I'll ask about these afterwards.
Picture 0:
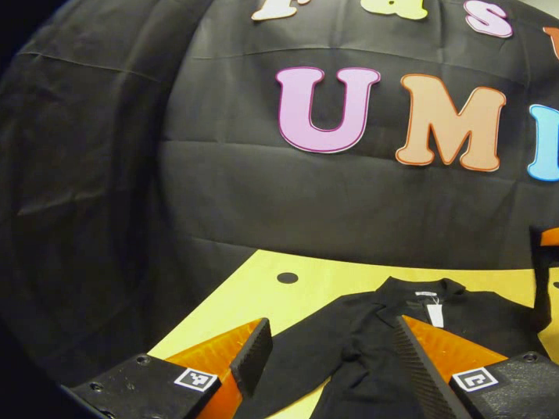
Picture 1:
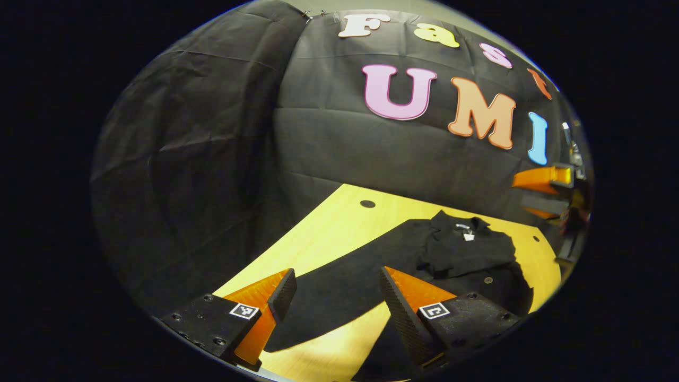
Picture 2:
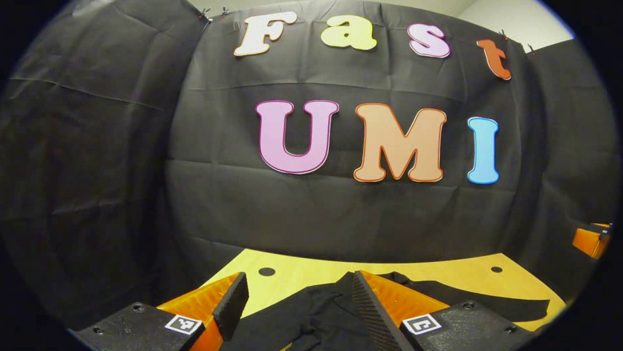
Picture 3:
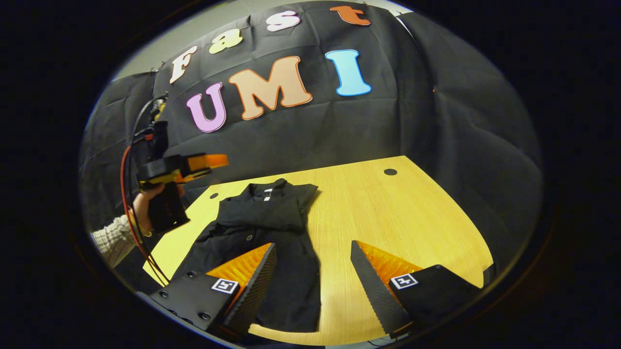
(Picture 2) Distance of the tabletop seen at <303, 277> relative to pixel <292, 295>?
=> 0.118 metres
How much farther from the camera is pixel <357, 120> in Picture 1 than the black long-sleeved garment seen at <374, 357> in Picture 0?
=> 0.356 metres
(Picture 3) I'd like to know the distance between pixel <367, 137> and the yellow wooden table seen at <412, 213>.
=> 0.493 metres
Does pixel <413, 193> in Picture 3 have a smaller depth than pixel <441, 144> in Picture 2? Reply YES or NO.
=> YES
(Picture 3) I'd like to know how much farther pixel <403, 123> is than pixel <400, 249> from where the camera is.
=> 0.366 metres
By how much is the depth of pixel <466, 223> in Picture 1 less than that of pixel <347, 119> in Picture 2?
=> 0.259 metres
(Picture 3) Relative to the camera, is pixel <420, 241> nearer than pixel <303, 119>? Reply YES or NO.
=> YES
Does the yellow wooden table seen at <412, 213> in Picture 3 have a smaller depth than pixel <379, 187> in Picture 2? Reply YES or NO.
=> YES
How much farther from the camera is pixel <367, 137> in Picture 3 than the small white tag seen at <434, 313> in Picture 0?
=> 0.306 metres
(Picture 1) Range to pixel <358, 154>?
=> 0.686 metres
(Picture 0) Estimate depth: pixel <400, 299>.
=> 0.449 metres
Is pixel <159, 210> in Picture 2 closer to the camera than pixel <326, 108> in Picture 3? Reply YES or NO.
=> NO
